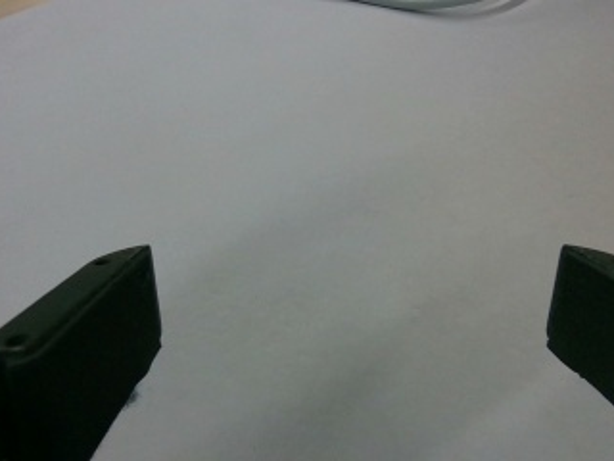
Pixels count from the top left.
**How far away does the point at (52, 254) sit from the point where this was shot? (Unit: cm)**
19.8 centimetres.

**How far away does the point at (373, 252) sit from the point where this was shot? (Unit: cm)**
17.7 centimetres.

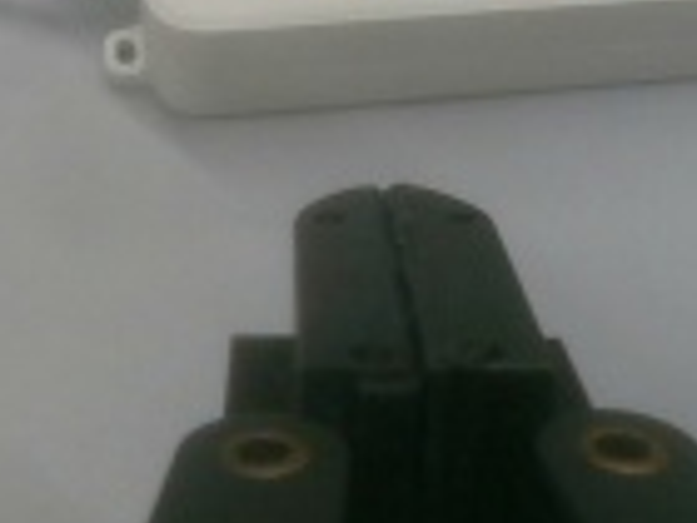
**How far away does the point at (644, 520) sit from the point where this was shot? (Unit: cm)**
6.6 centimetres.

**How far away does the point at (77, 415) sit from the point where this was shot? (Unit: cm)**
19.3 centimetres.

